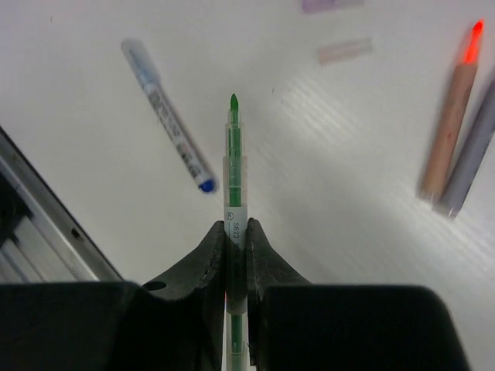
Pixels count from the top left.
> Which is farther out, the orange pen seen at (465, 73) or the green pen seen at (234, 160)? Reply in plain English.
Out of the orange pen seen at (465, 73) and the green pen seen at (234, 160), the one further from the camera is the orange pen.
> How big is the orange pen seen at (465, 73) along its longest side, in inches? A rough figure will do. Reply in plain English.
Based on the photo, the length of the orange pen seen at (465, 73) is estimated at 4 inches.
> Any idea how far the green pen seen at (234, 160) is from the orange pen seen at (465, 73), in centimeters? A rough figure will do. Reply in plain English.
Measured in 3D, the distance from the green pen seen at (234, 160) to the orange pen seen at (465, 73) is 15 centimeters.
